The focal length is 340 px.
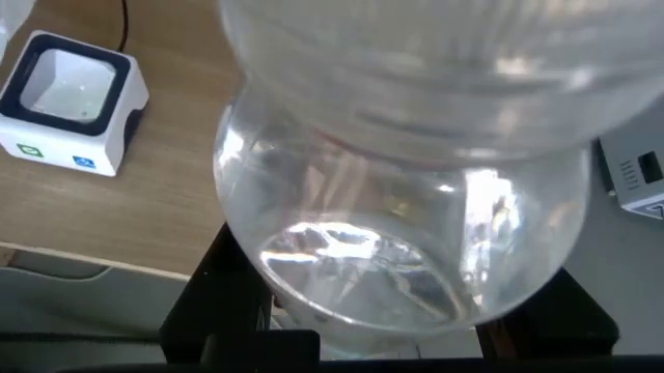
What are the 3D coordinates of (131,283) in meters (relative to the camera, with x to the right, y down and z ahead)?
(-0.540, 0.266, 0.911)

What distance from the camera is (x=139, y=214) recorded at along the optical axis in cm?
36.5

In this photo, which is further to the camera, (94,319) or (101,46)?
(94,319)

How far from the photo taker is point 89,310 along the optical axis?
0.852 m

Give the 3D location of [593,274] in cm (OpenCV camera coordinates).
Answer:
(118.1, 39.7, 149.4)

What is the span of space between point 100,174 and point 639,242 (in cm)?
227.6

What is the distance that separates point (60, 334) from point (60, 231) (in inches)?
26.98

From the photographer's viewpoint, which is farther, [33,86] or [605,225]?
[605,225]

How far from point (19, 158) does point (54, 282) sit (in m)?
0.687

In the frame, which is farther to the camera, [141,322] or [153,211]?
[141,322]

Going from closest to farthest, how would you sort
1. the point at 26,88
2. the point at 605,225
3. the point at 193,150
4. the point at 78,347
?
the point at 26,88
the point at 193,150
the point at 78,347
the point at 605,225

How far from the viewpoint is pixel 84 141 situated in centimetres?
32.6

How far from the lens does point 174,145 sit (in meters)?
0.404

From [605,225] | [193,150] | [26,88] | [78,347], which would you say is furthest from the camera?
[605,225]

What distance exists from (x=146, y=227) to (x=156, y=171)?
2.59 inches

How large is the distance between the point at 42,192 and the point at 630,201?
2.221 m

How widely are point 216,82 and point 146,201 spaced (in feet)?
0.603

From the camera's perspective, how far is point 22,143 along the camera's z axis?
1.069 ft

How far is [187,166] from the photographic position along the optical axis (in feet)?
1.314

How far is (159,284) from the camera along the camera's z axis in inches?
36.83

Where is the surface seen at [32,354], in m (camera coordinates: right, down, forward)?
(-0.692, 0.395, 0.781)

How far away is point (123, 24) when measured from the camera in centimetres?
43.6

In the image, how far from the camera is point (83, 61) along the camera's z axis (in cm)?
34.5
